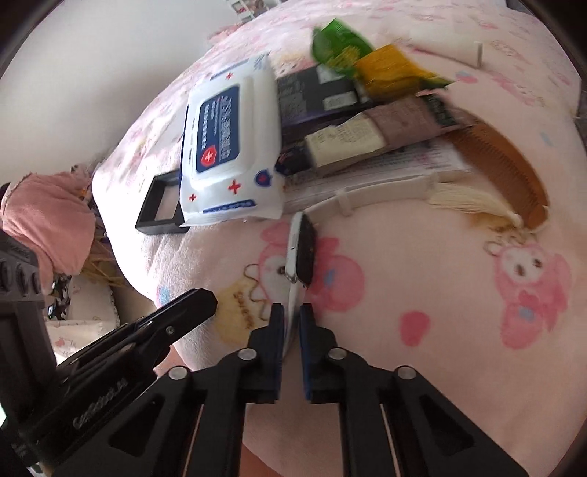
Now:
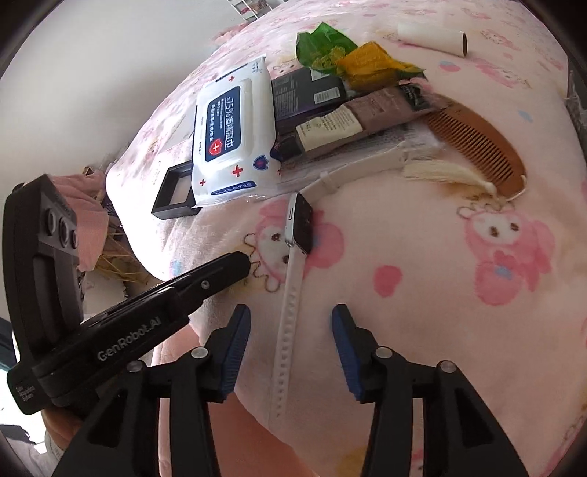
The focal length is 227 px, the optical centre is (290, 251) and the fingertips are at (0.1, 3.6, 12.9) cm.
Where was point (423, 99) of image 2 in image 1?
[448, 114]
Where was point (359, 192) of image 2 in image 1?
[379, 219]
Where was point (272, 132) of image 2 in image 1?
[278, 142]
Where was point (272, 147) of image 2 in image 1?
[277, 160]
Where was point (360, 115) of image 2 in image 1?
[383, 127]
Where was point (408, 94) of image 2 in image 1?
[433, 107]
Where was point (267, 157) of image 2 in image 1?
[271, 172]
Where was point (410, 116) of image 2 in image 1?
[436, 132]
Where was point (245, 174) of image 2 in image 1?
[244, 190]
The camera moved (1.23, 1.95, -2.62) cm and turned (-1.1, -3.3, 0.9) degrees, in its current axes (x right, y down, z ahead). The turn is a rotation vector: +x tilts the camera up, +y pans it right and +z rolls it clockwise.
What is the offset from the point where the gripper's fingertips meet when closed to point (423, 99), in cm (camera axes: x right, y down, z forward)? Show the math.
Same point in image 1: (448, 114)
Lens distortion: too large to triangulate
Estimated depth ≈ 12.5 cm
Right of the camera ≈ 10.4 cm
Down from the camera ≈ -11.9 cm
Offset = (right, down, depth) - fingertips = (10.4, -11.9, 12.5) - (0.1, 3.6, 12.9) = (10.3, -15.5, -0.4) cm
Between the fingers? no
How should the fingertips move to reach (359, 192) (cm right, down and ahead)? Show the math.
Same point in image 1: (379, 219)
Lens distortion: small
With the camera's turn undone = (379, 219) rotated by (1.1, 3.3, -0.9) degrees = (394, 212)
Disparity in x = 394 - 359 = 35 px
Pixels from centre = 394 - 290 = 104 px
Depth = (focal length · move right - pixels from centre · move ahead) / disparity = (227 · 1.23 - 104 · (-2.62)) / 35 = (279.21 - (-272.48)) / 35 = 551.69 / 35 = 15.8 cm
Right of the camera ≈ 5.1 cm
Down from the camera ≈ -4.3 cm
Offset = (right, down, depth) - fingertips = (5.1, -4.3, 15.8) - (0.1, 3.6, 12.9) = (5.0, -7.9, 2.9) cm
Between the fingers? no
